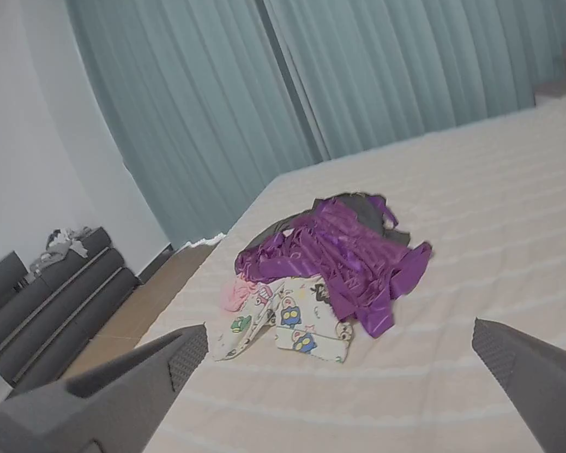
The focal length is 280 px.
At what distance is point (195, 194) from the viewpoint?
2192 millimetres

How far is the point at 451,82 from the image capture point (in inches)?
49.15

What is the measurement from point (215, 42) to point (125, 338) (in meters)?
1.871

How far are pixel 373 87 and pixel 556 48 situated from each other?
1211 mm

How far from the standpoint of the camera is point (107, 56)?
1.778 m

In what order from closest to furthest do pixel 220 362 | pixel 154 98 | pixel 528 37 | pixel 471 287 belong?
1. pixel 471 287
2. pixel 220 362
3. pixel 528 37
4. pixel 154 98

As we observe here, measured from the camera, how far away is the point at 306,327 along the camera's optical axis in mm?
505

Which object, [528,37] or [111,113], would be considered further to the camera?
[111,113]

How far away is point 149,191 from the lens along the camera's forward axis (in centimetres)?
230.0

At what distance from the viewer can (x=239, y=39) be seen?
1479 mm

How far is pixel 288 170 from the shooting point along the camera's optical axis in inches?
72.36

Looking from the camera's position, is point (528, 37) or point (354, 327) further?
point (528, 37)

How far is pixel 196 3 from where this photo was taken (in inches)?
55.88

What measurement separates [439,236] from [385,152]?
2.586 ft

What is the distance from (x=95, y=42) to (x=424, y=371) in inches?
106.76

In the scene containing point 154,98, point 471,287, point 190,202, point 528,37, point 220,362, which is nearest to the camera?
point 471,287

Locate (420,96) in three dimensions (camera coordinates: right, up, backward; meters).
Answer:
(0.757, 0.720, -1.346)

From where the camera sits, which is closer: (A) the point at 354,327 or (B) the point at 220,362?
(A) the point at 354,327

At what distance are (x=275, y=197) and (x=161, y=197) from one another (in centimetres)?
140.1

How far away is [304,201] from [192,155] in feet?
4.082

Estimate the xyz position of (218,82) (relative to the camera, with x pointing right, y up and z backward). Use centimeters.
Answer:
(-43.6, 90.1, -166.7)

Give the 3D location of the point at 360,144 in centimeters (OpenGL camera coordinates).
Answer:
(45.7, 48.9, -159.4)

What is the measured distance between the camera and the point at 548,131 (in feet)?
2.313
